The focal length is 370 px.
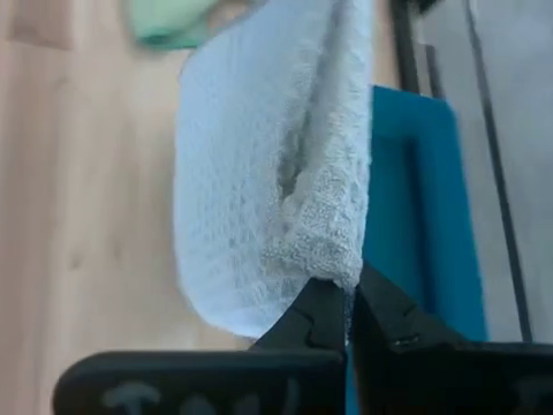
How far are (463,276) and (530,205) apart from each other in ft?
6.08

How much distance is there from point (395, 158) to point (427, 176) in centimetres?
4.0

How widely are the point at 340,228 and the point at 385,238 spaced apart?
0.920 ft

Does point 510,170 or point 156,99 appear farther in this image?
point 510,170

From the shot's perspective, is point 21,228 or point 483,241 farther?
point 483,241

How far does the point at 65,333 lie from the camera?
249 millimetres

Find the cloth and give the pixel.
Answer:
(265, 196)

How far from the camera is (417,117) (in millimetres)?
359

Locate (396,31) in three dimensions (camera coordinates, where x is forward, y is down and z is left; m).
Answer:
(0.428, -0.206, -0.141)

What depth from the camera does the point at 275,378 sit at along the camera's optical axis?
1.38 inches

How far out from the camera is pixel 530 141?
192.9 cm

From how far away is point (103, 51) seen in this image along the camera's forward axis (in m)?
0.30

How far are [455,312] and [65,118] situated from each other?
1.204ft

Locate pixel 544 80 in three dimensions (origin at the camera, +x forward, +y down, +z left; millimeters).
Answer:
(2103, -758, -1593)

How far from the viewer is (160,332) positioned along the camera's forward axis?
0.27 meters

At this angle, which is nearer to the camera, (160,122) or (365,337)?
(365,337)

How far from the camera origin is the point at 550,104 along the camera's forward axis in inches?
81.77

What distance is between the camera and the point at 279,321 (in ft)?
0.22
